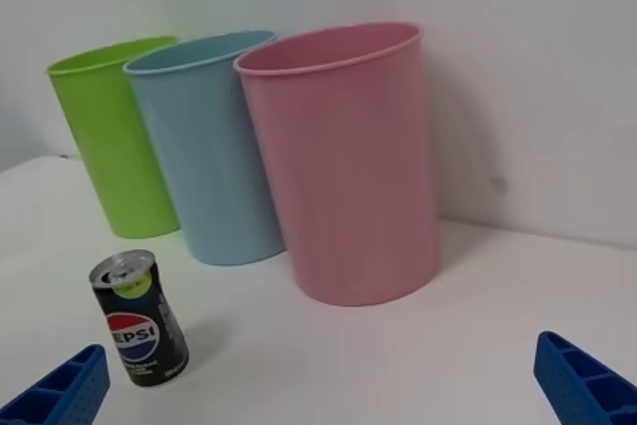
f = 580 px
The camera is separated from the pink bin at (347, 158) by 0.46 meters.
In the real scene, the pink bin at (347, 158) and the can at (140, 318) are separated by 0.20 meters, point to point.
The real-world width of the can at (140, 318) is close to 0.05 meters.
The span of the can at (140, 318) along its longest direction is 0.11 meters.
